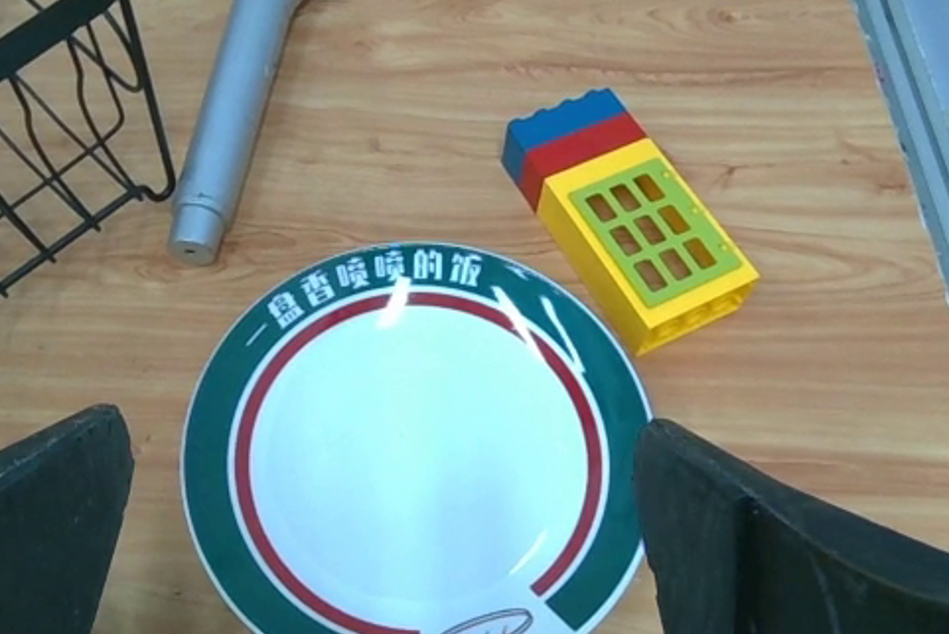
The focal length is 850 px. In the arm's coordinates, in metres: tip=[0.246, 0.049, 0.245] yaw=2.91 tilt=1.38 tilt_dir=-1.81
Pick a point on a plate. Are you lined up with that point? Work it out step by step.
Plate: at (417, 413)
Spot straight below the gripper: (389, 629)
Gap right in the image ≈ 0.011 m
Gap up in the image ≈ 0.095 m
Image right, in the arm's axes = (cos(yaw), sin(yaw)) = (cos(2.91), sin(2.91)) = (-0.973, 0.230)
Image up, in the arm's axes = (-sin(yaw), cos(yaw)) = (-0.230, -0.973)
Move = gap right × image right + gap up × image up = 0.011 × (-0.973, 0.230) + 0.095 × (-0.230, -0.973) = (-0.033, -0.090) m
Goal = tip + move = (0.246, 0.049) + (-0.033, -0.090) = (0.213, -0.041) m
Distance to move = √((-0.033)² + (-0.090)²) = 0.096 m
Lined up (within 0.02 m)? 0.096 ≥ 0.02, so no
